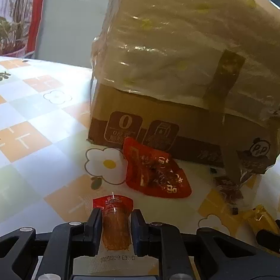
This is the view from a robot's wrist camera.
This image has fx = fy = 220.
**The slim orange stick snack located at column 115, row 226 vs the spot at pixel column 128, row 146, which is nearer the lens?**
The slim orange stick snack located at column 115, row 226

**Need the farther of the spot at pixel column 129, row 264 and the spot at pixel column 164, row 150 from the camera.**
The spot at pixel column 164, row 150

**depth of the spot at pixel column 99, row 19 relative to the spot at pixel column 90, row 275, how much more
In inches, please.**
Approximately 49 inches

